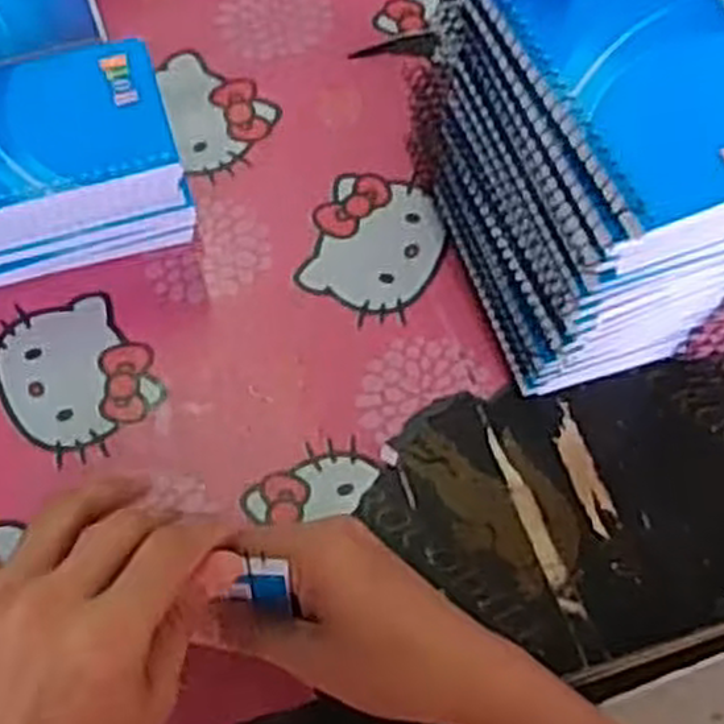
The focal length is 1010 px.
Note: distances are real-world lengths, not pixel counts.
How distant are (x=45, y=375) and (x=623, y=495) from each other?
0.29 metres

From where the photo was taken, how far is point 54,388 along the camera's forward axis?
505 mm

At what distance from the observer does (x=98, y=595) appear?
0.34 m

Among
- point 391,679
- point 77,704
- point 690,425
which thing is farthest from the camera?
point 690,425

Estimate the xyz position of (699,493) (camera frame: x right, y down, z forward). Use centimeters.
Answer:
(16.6, 6.5, 50.3)

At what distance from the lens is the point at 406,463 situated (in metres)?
0.50

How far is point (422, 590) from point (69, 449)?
19.4 cm

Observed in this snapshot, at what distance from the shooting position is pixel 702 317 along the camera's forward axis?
0.51 metres

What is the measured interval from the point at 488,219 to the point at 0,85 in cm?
24.5

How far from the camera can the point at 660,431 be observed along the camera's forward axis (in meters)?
0.52

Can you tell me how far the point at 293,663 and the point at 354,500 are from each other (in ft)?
0.33

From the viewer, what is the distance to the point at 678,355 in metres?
0.53

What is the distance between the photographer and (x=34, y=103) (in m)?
0.49

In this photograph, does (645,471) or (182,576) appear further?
(645,471)

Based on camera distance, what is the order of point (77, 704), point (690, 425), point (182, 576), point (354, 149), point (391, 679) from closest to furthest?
point (77, 704), point (182, 576), point (391, 679), point (690, 425), point (354, 149)

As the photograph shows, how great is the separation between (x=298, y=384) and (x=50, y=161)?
0.525 feet

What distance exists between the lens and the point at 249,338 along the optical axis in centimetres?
52.5

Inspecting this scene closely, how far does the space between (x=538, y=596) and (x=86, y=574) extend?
22.3cm

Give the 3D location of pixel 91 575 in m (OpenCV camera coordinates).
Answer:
(-0.094, 0.074, 0.344)

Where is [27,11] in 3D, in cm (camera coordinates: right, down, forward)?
(-18.2, -19.0, 55.4)

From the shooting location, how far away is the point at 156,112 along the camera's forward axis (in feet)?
1.61

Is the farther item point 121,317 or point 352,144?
point 352,144

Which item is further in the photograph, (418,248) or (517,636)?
(418,248)
